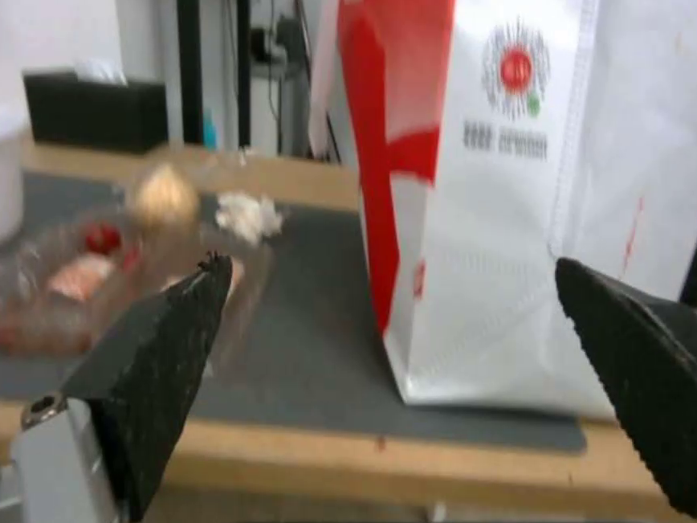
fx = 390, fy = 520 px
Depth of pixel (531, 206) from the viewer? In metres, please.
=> around 0.265 m
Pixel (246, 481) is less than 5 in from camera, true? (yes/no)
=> no
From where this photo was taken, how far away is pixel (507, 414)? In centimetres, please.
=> around 31.5 cm
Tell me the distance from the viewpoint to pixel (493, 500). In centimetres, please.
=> around 28.1 cm
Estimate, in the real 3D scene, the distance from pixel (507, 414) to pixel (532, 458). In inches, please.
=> around 1.3 in
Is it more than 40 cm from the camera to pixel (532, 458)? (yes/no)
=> no
